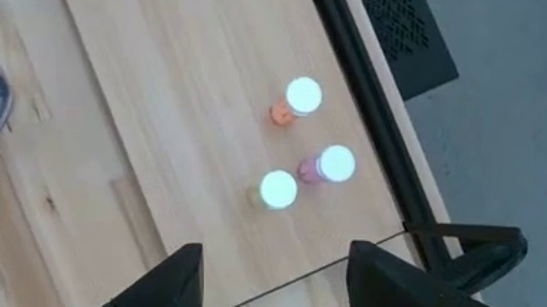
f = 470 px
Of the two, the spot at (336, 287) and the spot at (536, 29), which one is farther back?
The spot at (536, 29)
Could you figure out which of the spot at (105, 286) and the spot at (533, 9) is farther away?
The spot at (533, 9)
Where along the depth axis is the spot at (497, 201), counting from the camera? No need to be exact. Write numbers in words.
One hundred forty-seven centimetres
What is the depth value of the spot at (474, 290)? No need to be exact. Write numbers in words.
Forty-three centimetres
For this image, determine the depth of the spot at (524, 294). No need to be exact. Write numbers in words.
One hundred forty-six centimetres
